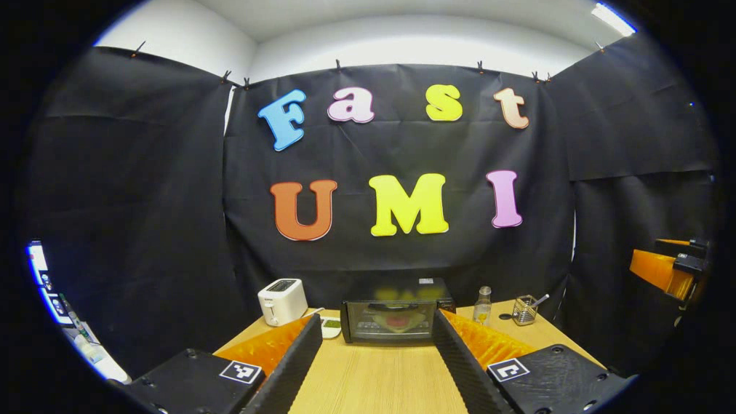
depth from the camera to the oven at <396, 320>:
23 inches
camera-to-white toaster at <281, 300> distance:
27 inches
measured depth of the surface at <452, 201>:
36 inches
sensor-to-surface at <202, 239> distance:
30 inches
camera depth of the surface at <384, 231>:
37 inches
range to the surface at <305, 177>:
39 inches
